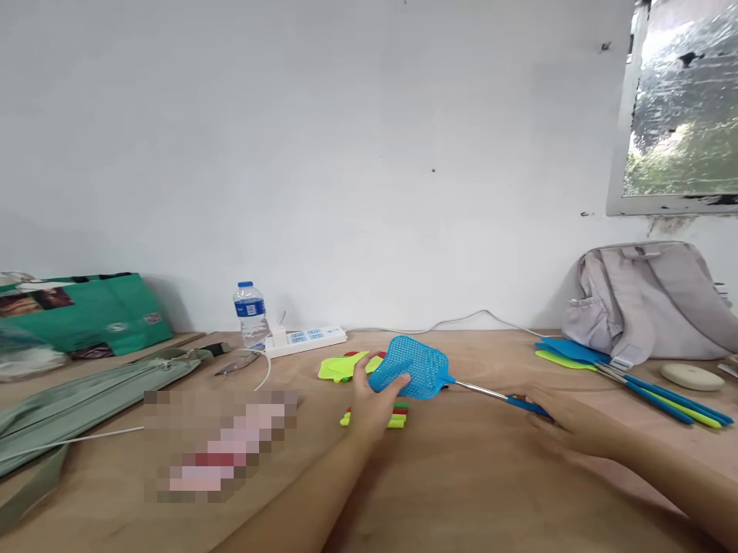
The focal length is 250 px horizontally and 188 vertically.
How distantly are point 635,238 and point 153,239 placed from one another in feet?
4.699

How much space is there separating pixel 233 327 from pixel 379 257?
61.0cm

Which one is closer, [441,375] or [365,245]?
[441,375]

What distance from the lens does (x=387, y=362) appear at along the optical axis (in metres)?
0.358

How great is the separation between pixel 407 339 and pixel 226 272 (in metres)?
0.717

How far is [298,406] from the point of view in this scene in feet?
1.485

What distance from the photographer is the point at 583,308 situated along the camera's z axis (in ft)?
1.668

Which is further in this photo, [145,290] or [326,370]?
[145,290]

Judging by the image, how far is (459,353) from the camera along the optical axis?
55.2 centimetres

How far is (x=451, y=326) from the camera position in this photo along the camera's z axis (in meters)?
0.706

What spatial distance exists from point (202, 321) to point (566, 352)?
109.1 centimetres

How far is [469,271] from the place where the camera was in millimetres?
654

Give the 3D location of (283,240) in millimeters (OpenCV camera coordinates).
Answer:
(-238, -137, 767)

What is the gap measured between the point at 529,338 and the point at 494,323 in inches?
4.32

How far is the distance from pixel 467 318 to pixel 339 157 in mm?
673

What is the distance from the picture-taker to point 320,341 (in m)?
0.691

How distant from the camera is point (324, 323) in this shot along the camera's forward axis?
0.805 meters

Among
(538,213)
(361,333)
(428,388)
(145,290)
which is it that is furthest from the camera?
(145,290)

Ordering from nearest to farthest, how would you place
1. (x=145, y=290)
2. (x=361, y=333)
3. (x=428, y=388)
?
(x=428, y=388), (x=361, y=333), (x=145, y=290)

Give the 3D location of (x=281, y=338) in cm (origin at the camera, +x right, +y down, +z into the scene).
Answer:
(-21.0, 20.5, 65.7)

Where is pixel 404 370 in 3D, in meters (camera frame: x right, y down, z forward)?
(0.053, 0.179, 0.348)

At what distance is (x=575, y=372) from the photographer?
420mm

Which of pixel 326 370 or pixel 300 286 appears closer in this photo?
pixel 326 370
